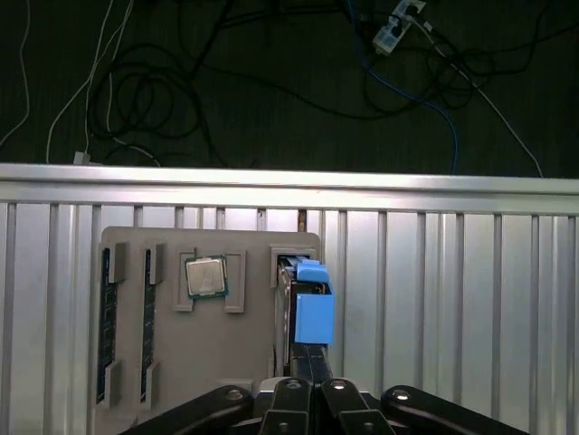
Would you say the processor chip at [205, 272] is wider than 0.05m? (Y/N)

N

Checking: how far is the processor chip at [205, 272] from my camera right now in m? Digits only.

0.328

